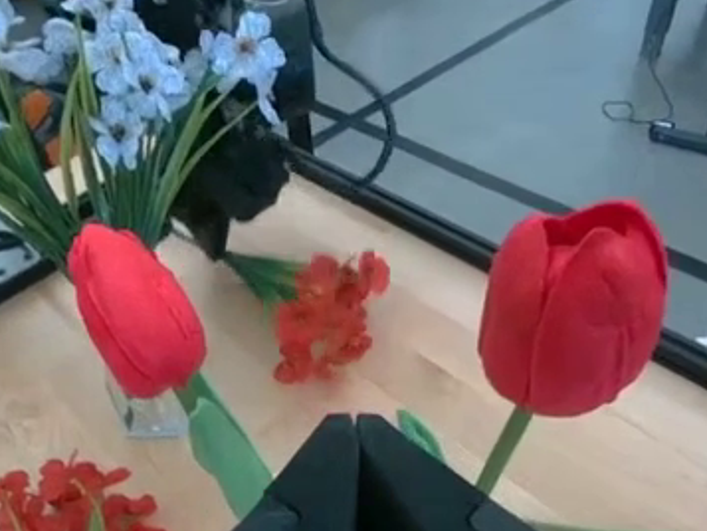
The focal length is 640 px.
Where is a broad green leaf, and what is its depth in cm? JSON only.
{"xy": [222, 448], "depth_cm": 16.6}
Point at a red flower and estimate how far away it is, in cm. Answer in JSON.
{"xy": [579, 274], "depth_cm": 11.4}
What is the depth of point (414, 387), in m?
0.506
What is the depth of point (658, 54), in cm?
256.6
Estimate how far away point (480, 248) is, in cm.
58.8
